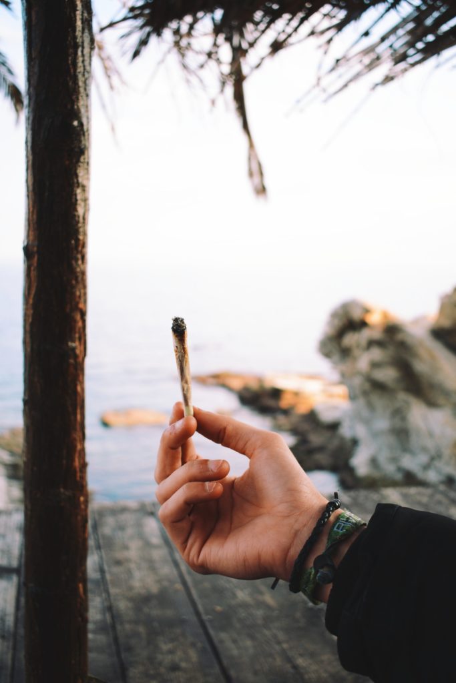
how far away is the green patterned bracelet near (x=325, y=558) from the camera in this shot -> Maybe 49.9 cm.
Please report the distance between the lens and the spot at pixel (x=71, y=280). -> Looks like 57.9 cm.
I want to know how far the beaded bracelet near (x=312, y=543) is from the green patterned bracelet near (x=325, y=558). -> My estimate is 1.7 cm.
